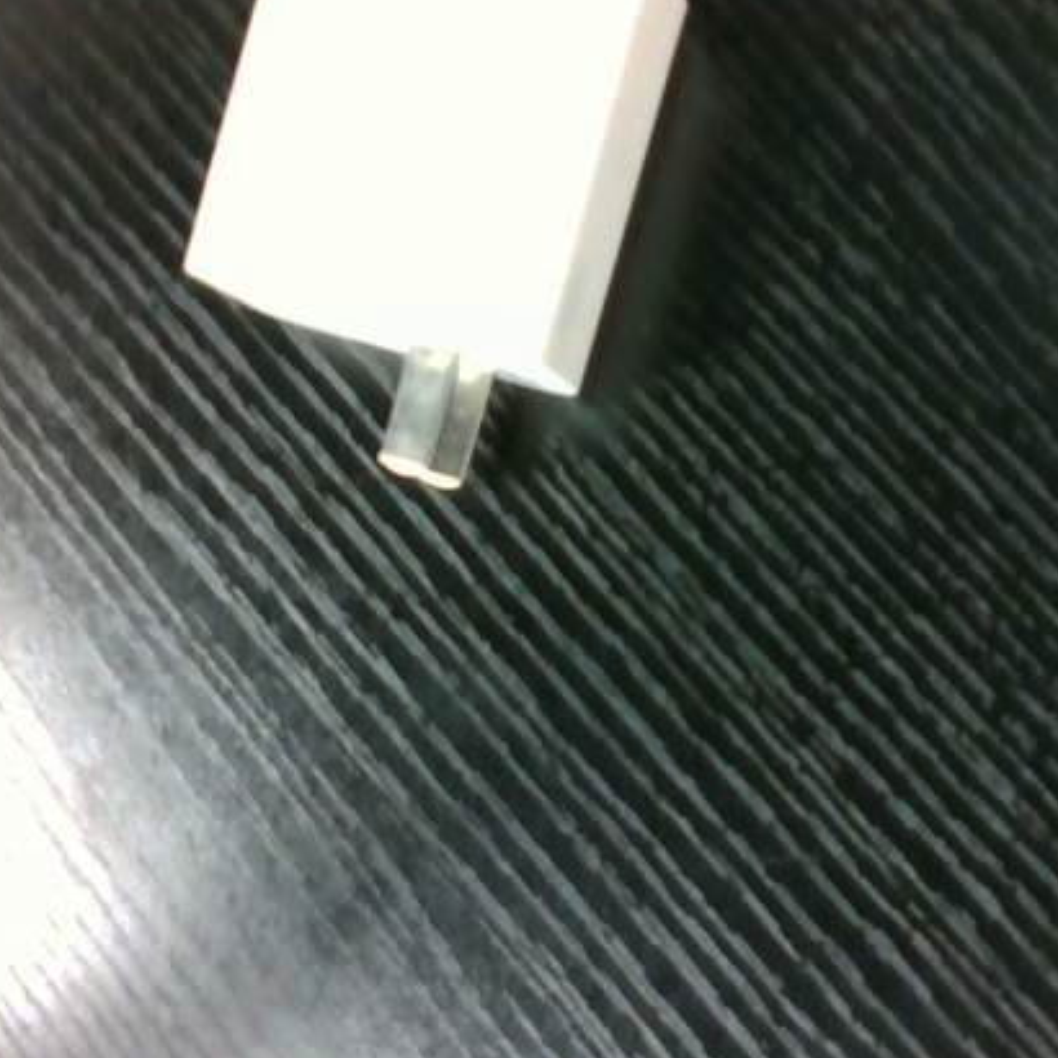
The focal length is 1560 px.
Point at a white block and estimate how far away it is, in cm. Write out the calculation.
Position in the image: (437, 158)
Edge pixels: (233, 84), (633, 196)
Apparent span = sqrt((633 - 233)**2 + (196 - 84)**2) = 415 px
True span ~ 4.9 cm
Distance from the camera = focal length * true span / apparent span = 1560 * 4.9 / 415 = 18.4 cm
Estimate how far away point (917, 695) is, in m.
0.19
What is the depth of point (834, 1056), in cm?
18.7
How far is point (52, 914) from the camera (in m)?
0.21
